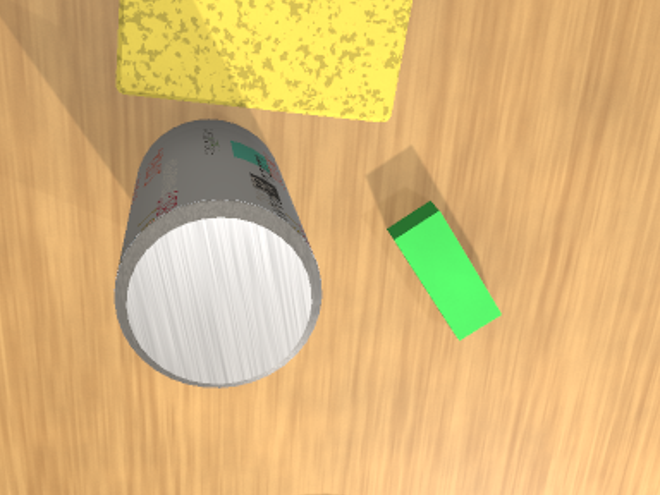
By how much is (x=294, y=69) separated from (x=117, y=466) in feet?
0.75

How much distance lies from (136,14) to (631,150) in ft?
0.79

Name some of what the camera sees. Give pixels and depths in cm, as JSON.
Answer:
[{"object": "can", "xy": [215, 260], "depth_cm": 23.2}, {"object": "sponge", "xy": [267, 28], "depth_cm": 30.3}, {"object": "block", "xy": [444, 270], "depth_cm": 36.9}]

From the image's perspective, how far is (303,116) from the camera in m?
0.34

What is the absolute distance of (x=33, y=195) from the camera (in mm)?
336

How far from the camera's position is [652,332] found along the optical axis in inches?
16.60

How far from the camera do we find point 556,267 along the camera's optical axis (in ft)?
1.30

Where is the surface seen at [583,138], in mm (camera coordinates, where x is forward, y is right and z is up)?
(372, 120, 52)

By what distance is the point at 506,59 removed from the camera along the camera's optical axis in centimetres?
35.2

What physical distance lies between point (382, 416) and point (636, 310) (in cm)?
14.6

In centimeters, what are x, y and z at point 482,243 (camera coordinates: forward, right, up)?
(38.4, 7.5, 0.2)

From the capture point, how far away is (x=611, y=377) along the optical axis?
428 millimetres

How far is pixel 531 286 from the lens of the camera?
398mm

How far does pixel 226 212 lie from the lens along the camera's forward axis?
22.8 cm
